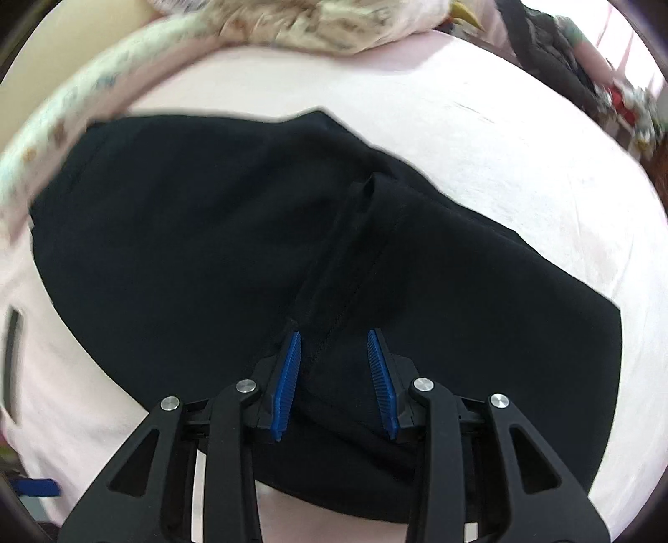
Quick sanity check: the pink blanket near x=521, y=158 more than 400mm out from the camera? (Y/N)
N
Is the spot at x=533, y=178 nearer the camera than the spot at x=380, y=315 is? (Y/N)
N
what depth is the spot at x=434, y=293 at
130mm
What's the z-distance of the spot at x=427, y=361 from the camera?
119mm
what is distance between the pink blanket near x=521, y=158 and the spot at x=405, y=171
212mm
farther from camera: the spot at x=405, y=171 or the spot at x=418, y=90?
the spot at x=418, y=90
How far away does the spot at x=244, y=91 sit from the point where this was shot?
268mm
